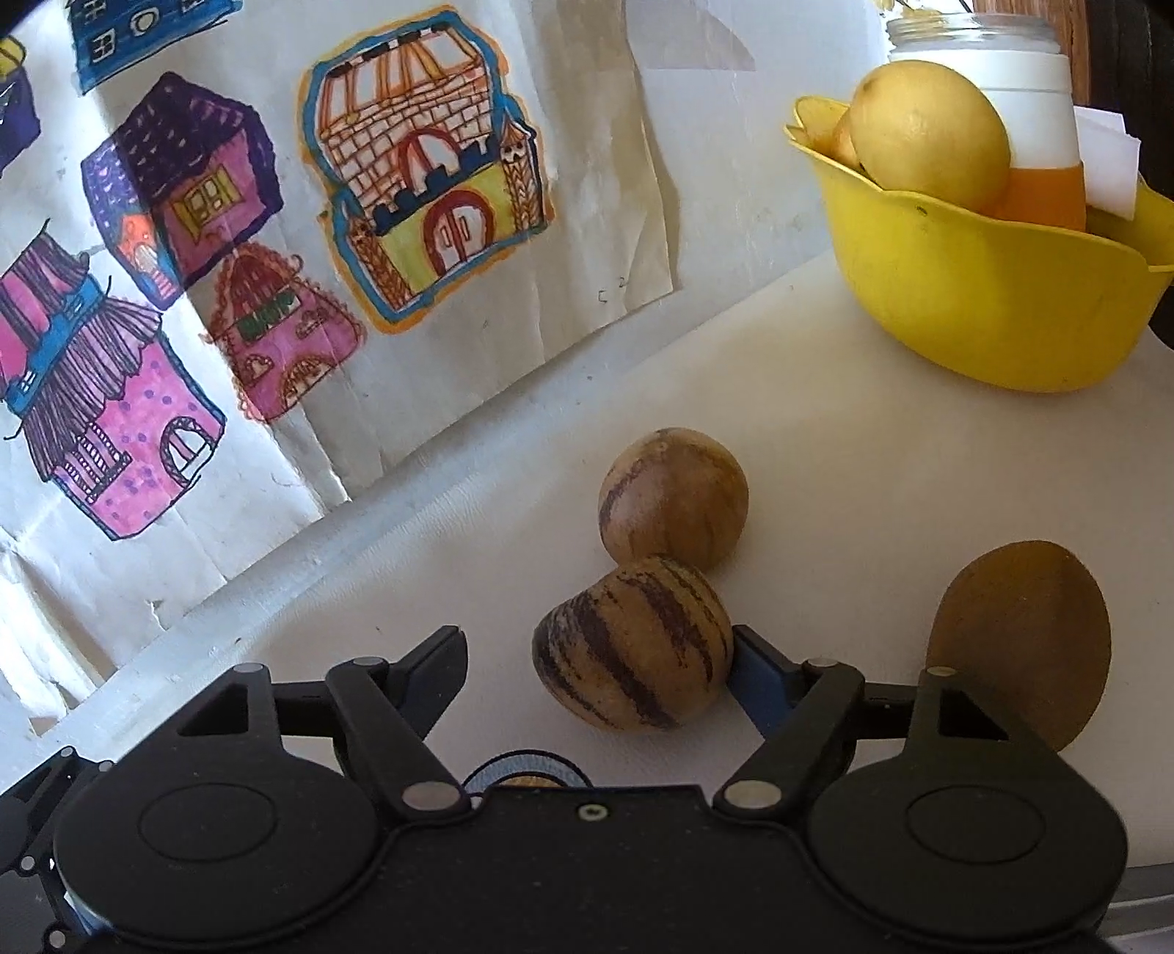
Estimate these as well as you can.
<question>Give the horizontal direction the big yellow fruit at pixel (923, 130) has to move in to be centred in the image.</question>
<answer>left</answer>
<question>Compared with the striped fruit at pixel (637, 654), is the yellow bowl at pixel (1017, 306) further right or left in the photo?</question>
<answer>right</answer>
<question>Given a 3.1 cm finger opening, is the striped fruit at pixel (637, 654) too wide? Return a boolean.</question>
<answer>true</answer>
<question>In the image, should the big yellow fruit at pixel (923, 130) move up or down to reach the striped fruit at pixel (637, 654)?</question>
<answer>down</answer>
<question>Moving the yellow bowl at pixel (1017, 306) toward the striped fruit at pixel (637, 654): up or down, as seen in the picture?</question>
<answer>down</answer>
